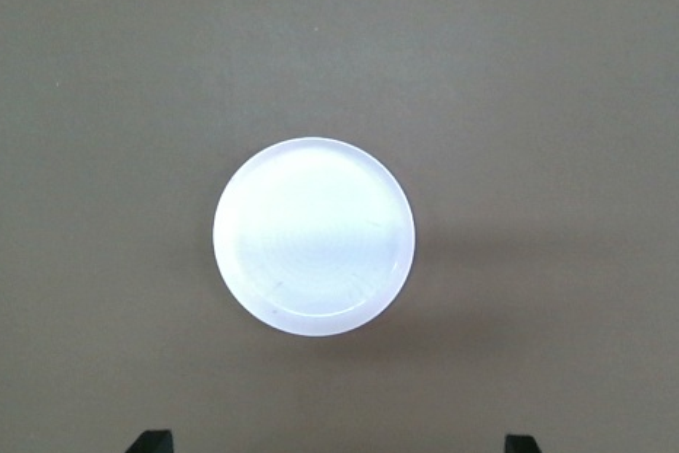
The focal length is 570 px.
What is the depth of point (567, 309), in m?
0.55
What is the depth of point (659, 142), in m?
0.53
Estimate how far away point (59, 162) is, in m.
0.52
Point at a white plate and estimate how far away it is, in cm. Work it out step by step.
Position in the image: (315, 235)
Endpoints: (213, 236), (414, 236)
Apparent size = 414 - 213 = 201 px
Real size ≈ 18.6 cm
Distance = focal length · real size / apparent size = 570 · 18.6 / 201 = 52.7 cm
